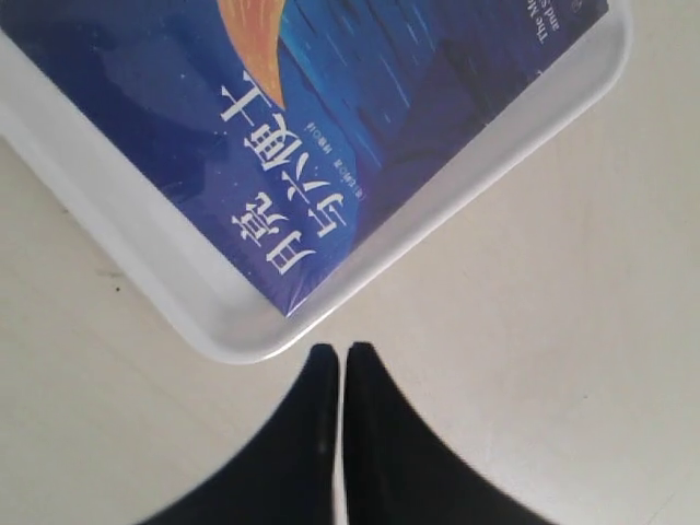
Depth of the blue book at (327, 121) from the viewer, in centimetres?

Looks like 21.5 cm.

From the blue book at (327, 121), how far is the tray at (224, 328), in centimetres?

Best guess: 9.7 cm.

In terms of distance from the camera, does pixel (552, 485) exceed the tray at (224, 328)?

Yes

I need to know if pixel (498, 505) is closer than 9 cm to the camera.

Yes

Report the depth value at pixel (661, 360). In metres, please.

Its depth is about 0.404 m.

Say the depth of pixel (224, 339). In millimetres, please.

Roughly 231 mm from the viewpoint.

